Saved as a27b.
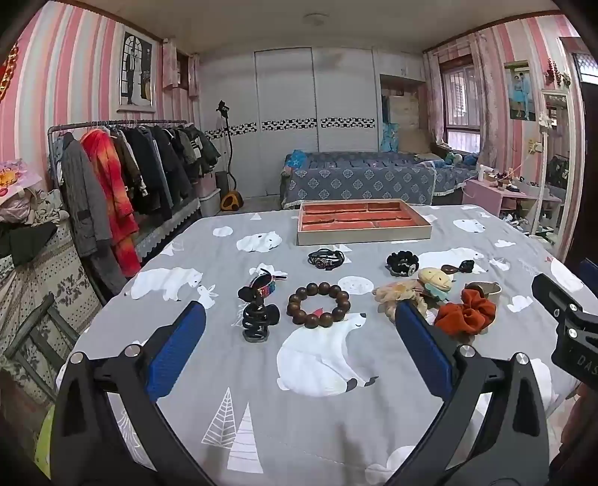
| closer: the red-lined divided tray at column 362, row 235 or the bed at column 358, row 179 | red-lined divided tray |
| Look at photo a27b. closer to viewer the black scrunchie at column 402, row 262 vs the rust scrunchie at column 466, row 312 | rust scrunchie |
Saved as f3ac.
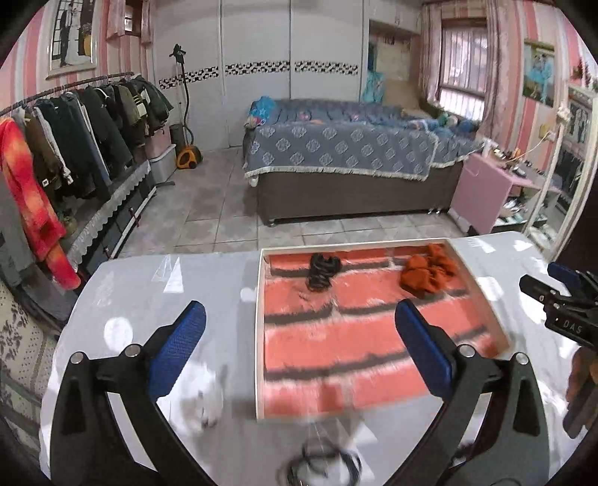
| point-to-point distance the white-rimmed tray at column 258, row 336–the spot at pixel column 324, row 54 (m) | 3.42 |
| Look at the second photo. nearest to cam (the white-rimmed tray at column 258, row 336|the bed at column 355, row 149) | white-rimmed tray |
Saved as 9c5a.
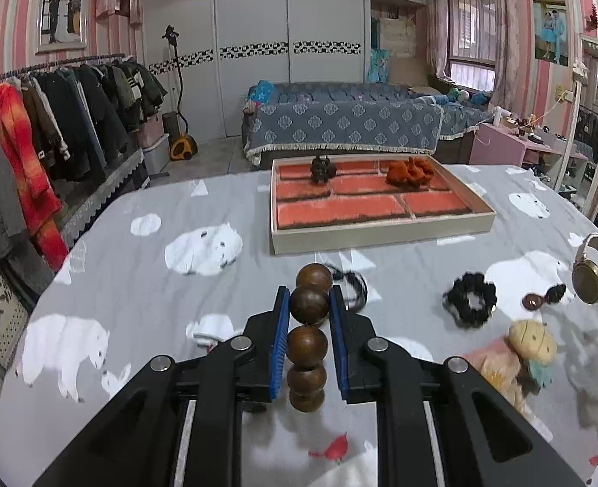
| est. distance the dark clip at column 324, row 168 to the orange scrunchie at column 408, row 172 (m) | 0.15 |
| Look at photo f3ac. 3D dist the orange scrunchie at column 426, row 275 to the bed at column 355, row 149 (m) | 1.23 |
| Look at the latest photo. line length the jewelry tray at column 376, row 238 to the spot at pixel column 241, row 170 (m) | 2.31 |
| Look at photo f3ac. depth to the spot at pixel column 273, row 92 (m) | 2.71 |
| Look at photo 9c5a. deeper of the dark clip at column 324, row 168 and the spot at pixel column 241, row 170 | spot at pixel column 241, row 170 |
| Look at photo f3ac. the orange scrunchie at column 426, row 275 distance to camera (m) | 0.29 |
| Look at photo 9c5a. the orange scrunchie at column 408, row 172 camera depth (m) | 0.42 |
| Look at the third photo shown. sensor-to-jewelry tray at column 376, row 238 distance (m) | 0.32 |
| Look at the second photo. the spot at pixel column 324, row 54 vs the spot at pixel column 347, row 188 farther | spot at pixel column 324, row 54 |
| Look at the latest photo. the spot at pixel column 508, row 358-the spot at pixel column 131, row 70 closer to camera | spot at pixel column 508, row 358 |
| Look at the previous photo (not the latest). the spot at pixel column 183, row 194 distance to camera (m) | 2.10 |
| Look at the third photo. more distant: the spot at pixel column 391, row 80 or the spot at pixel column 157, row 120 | spot at pixel column 391, row 80 |
